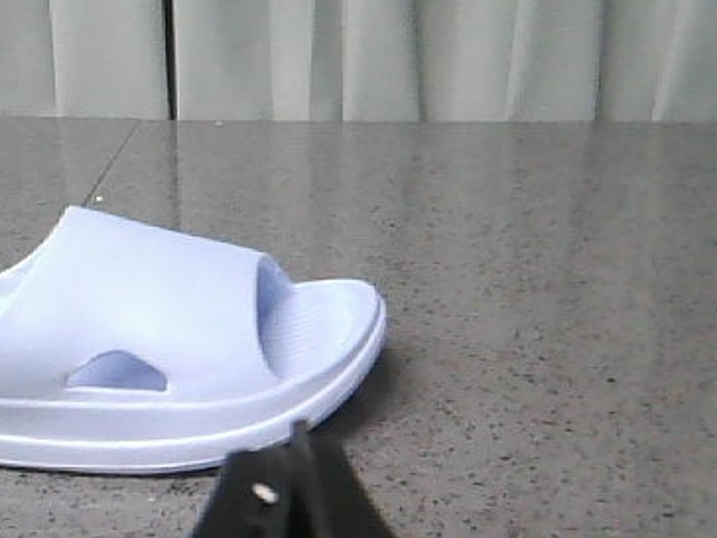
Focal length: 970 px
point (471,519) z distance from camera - 28.6 centimetres
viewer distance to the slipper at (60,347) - 29.3 centimetres
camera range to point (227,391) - 30.0 centimetres
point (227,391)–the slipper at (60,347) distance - 5.3 centimetres
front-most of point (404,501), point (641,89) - point (404,501)
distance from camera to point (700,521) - 29.2 centimetres
